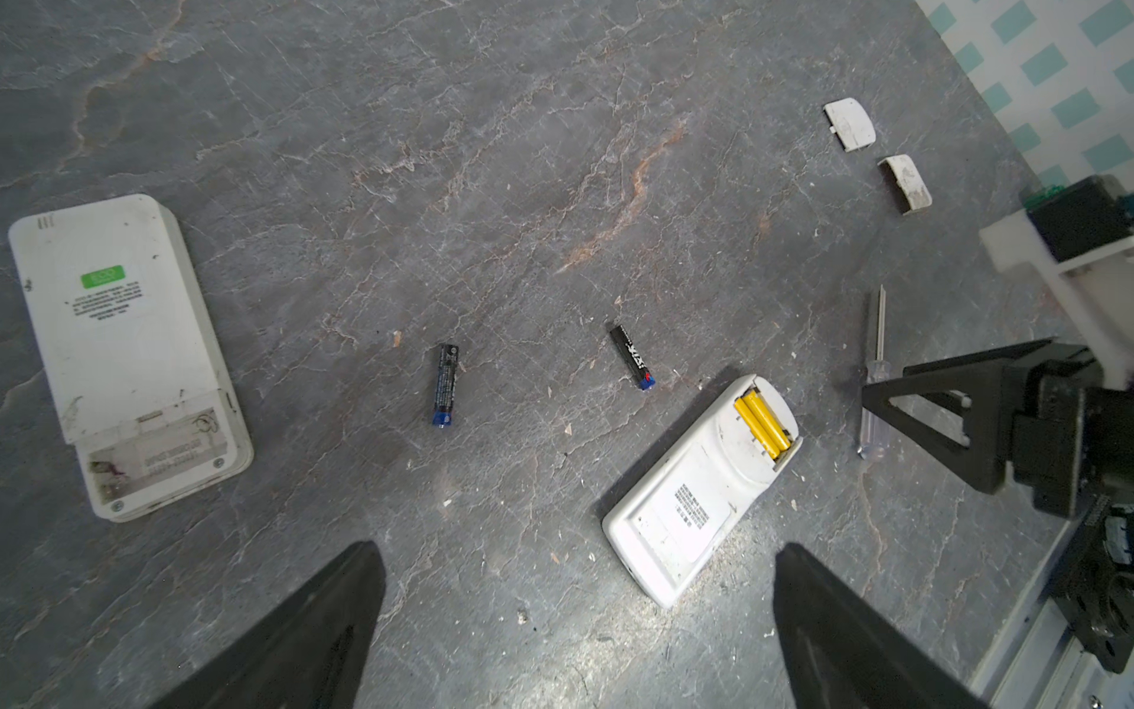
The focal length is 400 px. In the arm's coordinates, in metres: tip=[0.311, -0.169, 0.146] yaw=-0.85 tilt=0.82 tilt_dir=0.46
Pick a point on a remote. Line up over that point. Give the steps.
Remote: at (681, 503)
Spot straight below the gripper: (505, 521)
Error right in the picture: about 0.100 m
Error up in the picture: about 0.008 m
Picture right, in the arm's axes = (cos(yaw), sin(yaw)) = (cos(-0.85), sin(-0.85)) = (0.660, -0.751)
Picture up, in the arm's axes = (-sin(yaw), cos(yaw)) = (0.751, 0.660)
Move = error right * picture right + error up * picture up = 0.100 * (0.660, -0.751) + 0.008 * (0.751, 0.660) = (0.072, -0.070) m
Goal = tip + move = (0.311, -0.169) + (0.072, -0.070) = (0.383, -0.239) m
Distance to move = sqrt(0.072^2 + (-0.070)^2) = 0.100 m
Lined up already (within 0.02 m)? 0.100 >= 0.02, so no
